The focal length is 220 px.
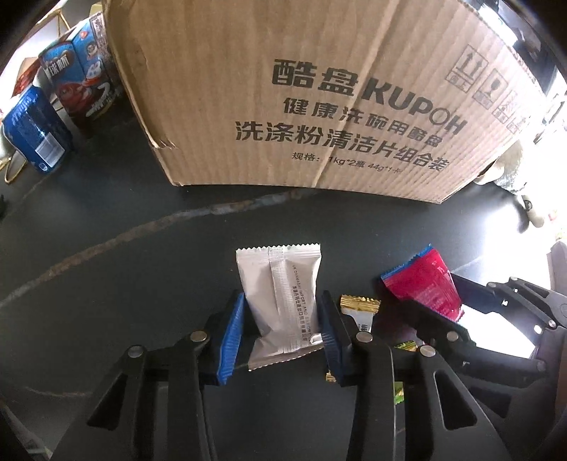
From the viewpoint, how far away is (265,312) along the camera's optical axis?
11.2cm

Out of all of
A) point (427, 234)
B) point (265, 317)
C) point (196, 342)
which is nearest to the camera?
point (196, 342)

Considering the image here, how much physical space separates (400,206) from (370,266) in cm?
6.4

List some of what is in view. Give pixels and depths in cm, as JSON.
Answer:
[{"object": "dark bench", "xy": [106, 301], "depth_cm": 11.5}, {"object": "carton", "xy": [301, 99], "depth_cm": 7.8}]

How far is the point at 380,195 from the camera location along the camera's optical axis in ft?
0.54

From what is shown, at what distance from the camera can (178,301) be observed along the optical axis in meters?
0.12

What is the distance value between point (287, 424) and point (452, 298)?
0.459 ft

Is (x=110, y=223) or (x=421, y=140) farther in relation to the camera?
(x=110, y=223)

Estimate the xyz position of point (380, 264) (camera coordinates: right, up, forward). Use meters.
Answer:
(0.072, -0.017, 0.145)

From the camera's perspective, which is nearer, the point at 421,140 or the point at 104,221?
the point at 421,140

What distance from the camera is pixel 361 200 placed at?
15.9 cm

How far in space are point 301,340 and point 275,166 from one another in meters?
0.10

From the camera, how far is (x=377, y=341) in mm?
72

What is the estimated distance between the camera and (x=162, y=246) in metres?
0.13

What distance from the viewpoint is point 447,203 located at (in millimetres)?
174

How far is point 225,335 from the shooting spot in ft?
0.26

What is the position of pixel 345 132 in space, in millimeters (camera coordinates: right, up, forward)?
(32, 54, 95)
